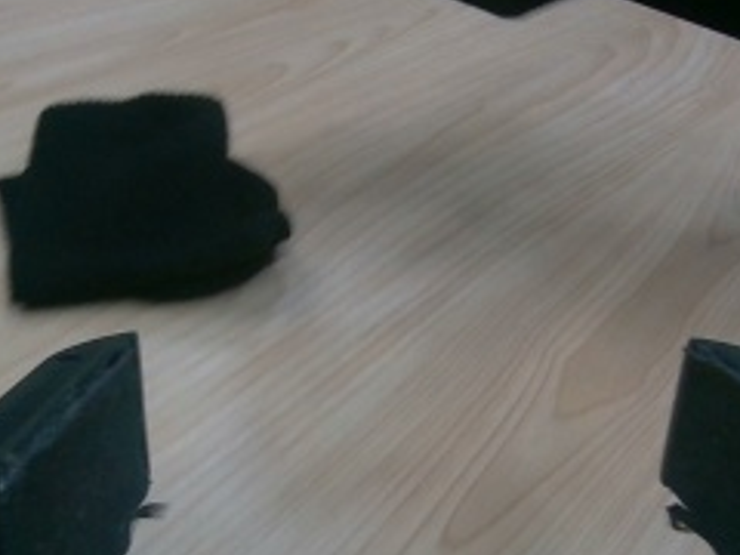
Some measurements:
Could a parallel gripper set to 7 cm close around the cloth? Return a boolean.

false

From where this photo was taken, how far away is the cloth in cm? Tell me briefly.

22.1 cm, roughly.

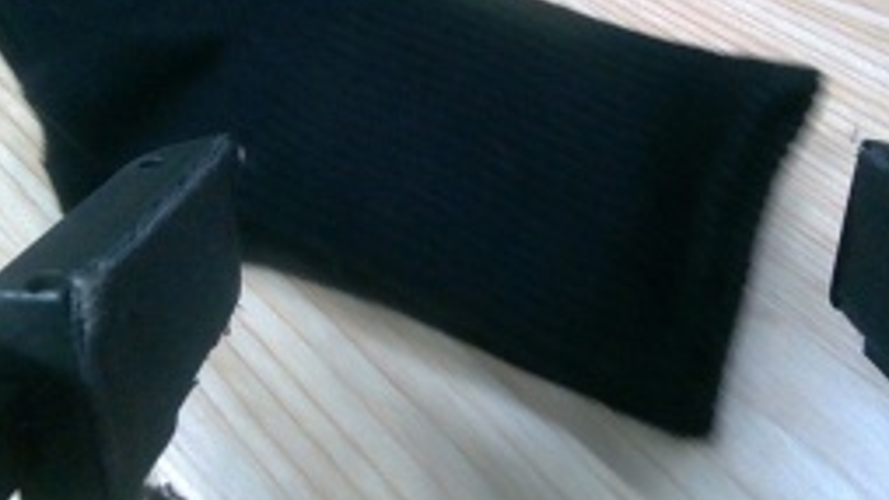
From where this photo was taken, how far away is the ribbed cuff in cm? Tell me briefly.

15.6 cm, roughly.

